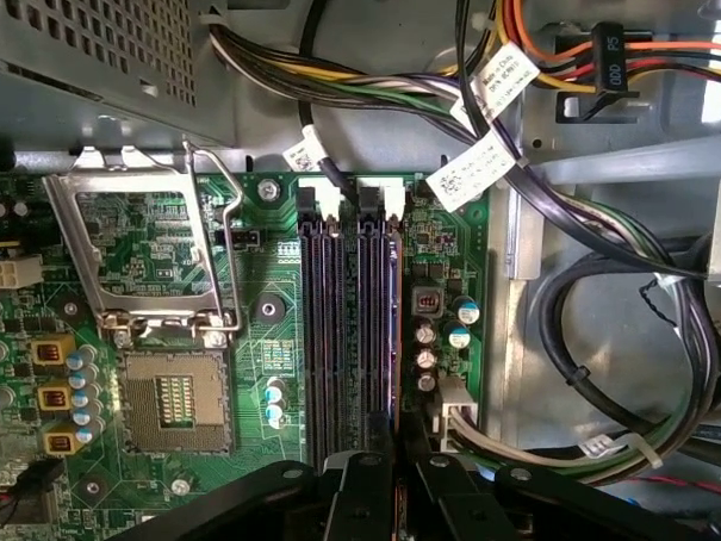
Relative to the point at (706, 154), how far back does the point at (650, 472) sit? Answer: 0.114 m.
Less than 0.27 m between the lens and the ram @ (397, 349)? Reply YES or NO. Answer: YES.
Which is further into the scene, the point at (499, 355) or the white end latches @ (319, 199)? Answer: The point at (499, 355).
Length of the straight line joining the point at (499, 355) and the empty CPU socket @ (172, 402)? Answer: 0.130 m.
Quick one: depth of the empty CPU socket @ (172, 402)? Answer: 0.180 m.
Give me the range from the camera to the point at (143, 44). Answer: 0.101 m.
